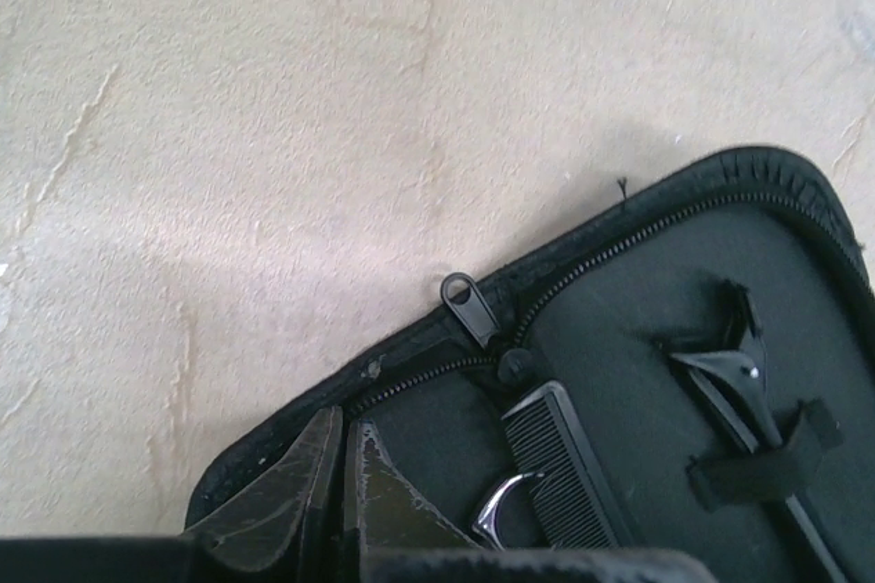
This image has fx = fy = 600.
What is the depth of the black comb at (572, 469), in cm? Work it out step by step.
Real span ≈ 1.8 cm
Edges: (534, 486), (596, 459)
Apparent span = √((596 - 534)² + (486 - 459)²) = 68 px
Depth = focal length × real span / apparent span = 600 × 1.8 / 68 = 15.9 cm
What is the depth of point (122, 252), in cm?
13.7
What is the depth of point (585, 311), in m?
0.16
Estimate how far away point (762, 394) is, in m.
0.17
